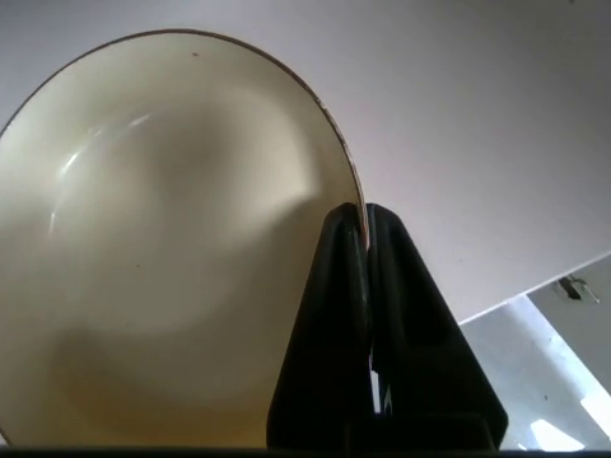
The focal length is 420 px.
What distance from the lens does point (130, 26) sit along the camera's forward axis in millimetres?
215

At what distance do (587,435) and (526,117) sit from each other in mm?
488

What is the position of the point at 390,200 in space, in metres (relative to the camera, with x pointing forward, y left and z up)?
(0.171, -0.035, 0.012)

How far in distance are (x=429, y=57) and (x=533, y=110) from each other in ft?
0.160

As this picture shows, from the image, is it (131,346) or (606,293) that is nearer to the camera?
(131,346)

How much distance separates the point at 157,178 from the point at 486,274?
13.7 centimetres

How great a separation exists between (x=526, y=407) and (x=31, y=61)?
1.896 ft

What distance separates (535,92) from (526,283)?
78 mm

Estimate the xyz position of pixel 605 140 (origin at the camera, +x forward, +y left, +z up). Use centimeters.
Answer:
(15.5, -11.7, 3.4)

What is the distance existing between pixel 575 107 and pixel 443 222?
0.070 metres

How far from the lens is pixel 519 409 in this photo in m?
0.495

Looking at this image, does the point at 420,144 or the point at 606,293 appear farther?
the point at 606,293

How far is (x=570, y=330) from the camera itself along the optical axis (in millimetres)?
378

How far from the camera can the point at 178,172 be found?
17.1cm

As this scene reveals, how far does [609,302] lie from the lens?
28.1 centimetres

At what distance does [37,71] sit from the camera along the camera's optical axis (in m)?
0.222

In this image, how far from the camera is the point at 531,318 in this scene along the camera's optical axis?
0.508 m

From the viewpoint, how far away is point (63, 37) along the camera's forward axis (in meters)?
0.222

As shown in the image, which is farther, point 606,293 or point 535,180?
point 606,293

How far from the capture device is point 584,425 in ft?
1.552

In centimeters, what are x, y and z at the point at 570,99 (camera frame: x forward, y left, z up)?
(16.0, -10.6, 5.2)
